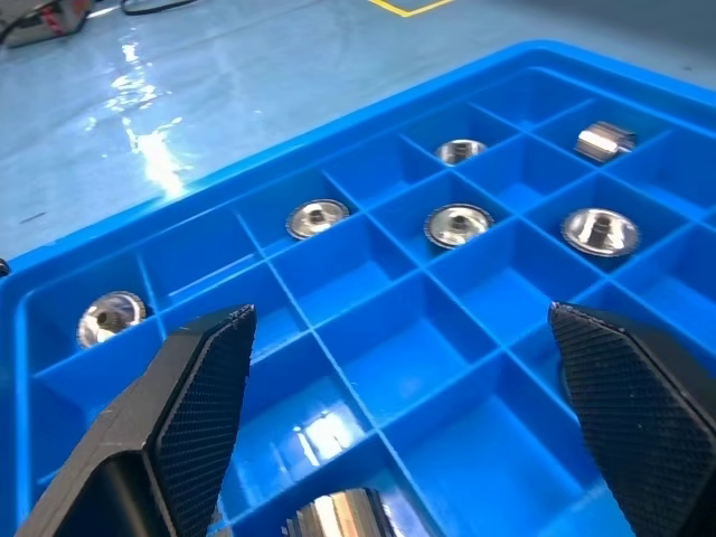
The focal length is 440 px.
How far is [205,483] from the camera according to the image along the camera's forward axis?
2.88 inches

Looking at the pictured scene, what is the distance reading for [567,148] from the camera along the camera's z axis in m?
0.249

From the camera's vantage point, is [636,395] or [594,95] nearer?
[636,395]

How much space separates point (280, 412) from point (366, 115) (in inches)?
6.40

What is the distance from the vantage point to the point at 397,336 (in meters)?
0.208

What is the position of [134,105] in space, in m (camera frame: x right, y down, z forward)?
(-0.226, -0.168, 0.459)

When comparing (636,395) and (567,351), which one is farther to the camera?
(567,351)

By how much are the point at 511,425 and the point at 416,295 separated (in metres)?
0.065

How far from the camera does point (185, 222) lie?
0.718ft

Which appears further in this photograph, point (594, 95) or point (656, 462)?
point (594, 95)

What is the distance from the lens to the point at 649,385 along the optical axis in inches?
2.74

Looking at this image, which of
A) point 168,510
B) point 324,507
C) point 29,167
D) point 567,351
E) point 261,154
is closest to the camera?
point 168,510

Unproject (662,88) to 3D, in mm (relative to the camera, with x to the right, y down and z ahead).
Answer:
(153, -88, 217)

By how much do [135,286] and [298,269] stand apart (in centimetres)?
8.2

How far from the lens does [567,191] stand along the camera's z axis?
213mm

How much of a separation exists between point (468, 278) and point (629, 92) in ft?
0.444

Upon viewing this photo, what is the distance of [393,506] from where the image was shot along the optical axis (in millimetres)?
158

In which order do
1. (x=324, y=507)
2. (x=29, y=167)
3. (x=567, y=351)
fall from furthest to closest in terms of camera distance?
(x=29, y=167) → (x=324, y=507) → (x=567, y=351)

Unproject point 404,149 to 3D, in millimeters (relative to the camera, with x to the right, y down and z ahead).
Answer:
(30, -69, 259)

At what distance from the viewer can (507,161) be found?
24.6 cm

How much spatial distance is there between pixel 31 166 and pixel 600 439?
0.486m

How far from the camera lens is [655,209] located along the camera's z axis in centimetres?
20.2

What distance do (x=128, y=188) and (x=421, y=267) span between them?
27.2 centimetres
